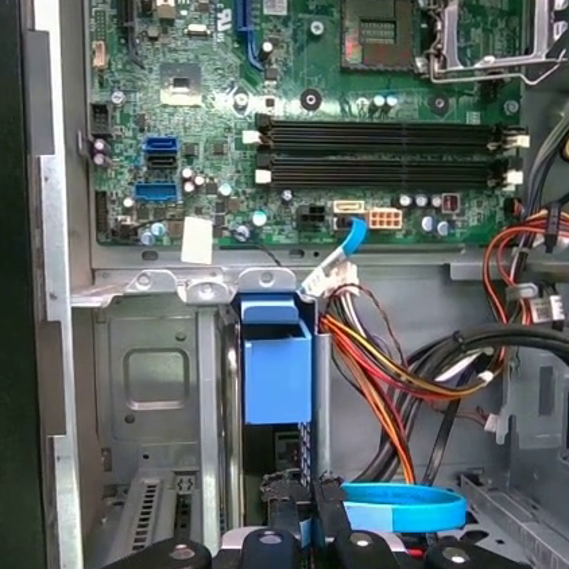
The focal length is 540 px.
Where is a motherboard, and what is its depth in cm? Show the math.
Pixel: (264, 103)
Edge pixels: (89, 109), (518, 109)
Span in the image = 518 − 89 = 429 px
Physical span ≈ 24.7 cm
Depth = focal length × physical span ÷ span in the image = 540 × 24.7 ÷ 429 = 31.1 cm
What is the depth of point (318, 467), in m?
0.179
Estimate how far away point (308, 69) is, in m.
0.301
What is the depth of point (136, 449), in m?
0.320
